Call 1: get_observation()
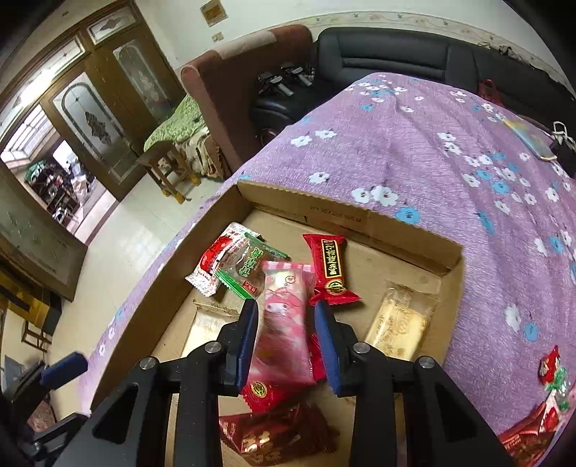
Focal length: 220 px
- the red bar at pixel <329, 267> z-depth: 15.2 centimetres
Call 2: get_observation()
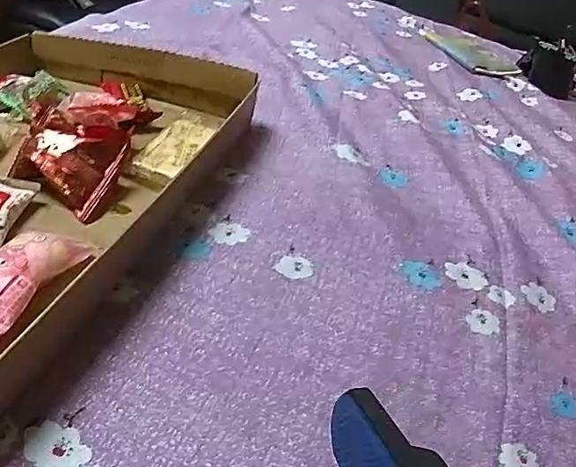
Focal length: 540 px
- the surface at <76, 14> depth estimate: 127.6 centimetres
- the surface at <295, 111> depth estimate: 41.0 centimetres
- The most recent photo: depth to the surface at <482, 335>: 26.4 centimetres
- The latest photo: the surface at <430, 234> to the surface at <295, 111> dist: 15.1 centimetres
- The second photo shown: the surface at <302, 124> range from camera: 39.5 centimetres
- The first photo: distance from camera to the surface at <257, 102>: 100.6 centimetres
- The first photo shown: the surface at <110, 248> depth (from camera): 176.8 centimetres
